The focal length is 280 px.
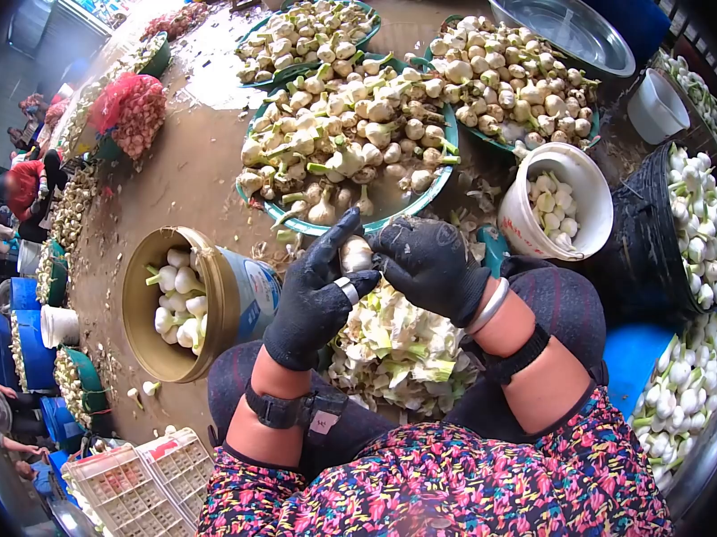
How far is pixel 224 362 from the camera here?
333mm

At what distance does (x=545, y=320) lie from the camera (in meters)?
0.249

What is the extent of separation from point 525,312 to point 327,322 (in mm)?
180

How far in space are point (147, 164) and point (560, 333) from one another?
1.663 metres

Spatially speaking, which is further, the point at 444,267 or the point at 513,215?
the point at 513,215

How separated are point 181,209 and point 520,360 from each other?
119.2cm

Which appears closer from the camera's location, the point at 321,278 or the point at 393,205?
the point at 321,278

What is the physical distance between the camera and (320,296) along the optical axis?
0.787 ft

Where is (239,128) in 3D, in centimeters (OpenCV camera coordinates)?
(-47.0, -55.7, 91.9)

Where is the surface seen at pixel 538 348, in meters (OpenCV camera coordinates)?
(0.163, 0.073, 0.204)

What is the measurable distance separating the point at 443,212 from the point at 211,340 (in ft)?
2.092

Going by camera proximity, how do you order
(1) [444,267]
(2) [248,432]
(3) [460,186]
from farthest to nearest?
1. (3) [460,186]
2. (2) [248,432]
3. (1) [444,267]

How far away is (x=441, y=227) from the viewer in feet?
0.746

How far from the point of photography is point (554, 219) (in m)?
0.586

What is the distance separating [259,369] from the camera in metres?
0.248

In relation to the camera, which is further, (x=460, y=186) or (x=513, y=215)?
(x=460, y=186)

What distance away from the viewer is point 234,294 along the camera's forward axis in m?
0.488

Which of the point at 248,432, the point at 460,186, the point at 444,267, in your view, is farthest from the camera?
the point at 460,186

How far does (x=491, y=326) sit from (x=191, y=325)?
0.591 m

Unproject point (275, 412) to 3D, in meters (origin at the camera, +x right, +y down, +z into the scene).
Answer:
(-0.082, 0.144, 0.240)

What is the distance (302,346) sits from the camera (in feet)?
0.785

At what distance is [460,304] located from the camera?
21.8 cm

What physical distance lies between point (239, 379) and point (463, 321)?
0.274m
